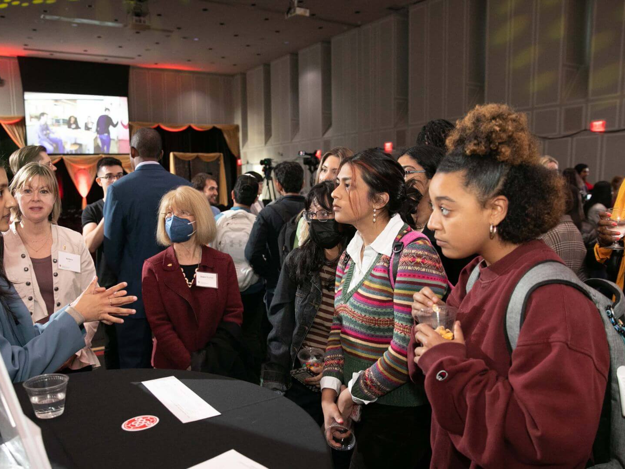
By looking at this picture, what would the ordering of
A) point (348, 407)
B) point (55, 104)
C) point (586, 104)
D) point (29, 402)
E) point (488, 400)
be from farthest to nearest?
point (55, 104) > point (586, 104) > point (348, 407) > point (29, 402) > point (488, 400)

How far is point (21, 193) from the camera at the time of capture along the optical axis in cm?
218

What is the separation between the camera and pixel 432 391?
1075mm

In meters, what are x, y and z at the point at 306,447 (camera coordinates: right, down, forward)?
(-0.02, 0.50, 1.09)

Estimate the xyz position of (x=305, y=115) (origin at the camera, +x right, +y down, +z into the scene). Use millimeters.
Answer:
(-203, -3271, 12605)

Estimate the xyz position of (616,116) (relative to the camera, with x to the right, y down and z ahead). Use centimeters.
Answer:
(452, -177, 725)

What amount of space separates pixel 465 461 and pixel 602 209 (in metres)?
4.07

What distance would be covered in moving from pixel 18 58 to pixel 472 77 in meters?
11.6

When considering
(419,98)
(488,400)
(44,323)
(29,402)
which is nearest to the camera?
(488,400)

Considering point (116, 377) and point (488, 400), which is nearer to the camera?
point (488, 400)

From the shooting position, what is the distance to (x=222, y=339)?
2.32m

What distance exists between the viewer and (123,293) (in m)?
1.56

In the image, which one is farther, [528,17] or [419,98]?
[419,98]

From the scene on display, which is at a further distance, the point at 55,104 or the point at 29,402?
the point at 55,104

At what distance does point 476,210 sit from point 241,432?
2.63ft

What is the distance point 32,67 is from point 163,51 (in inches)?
144

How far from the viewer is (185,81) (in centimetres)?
1465

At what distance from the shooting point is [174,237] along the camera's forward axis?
2373 mm

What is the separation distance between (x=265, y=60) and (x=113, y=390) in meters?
13.7

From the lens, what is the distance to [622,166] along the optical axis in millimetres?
7287

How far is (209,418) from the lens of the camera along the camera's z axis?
1201 millimetres

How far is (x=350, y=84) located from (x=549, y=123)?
15.8ft

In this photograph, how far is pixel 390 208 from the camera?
182 centimetres
